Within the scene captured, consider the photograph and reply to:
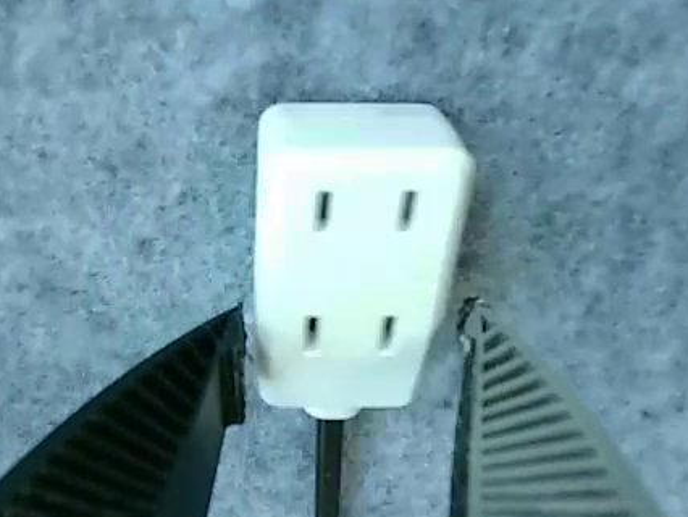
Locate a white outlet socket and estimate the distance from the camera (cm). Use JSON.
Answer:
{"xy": [362, 233], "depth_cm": 10.7}

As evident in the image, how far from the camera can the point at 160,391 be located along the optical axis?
10.4 cm

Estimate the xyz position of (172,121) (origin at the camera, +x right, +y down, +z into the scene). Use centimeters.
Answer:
(-2.7, -2.2, 11.3)

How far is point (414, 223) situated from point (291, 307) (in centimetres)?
2.4

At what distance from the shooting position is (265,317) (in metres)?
0.117

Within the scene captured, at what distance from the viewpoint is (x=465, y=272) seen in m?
0.134

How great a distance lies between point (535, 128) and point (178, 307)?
0.226ft

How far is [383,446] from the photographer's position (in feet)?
0.510

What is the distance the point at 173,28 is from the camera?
0.347ft

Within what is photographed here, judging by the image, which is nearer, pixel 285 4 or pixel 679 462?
pixel 285 4

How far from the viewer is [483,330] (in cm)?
12.2

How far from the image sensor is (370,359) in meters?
0.121

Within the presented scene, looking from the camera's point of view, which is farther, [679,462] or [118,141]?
[679,462]

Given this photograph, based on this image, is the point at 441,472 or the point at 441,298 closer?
the point at 441,298

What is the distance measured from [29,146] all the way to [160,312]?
0.123 ft

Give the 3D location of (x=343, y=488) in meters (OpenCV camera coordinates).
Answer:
(0.000, 0.050, 0.161)

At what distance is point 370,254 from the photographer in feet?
0.357

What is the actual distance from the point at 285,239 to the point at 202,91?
27 millimetres
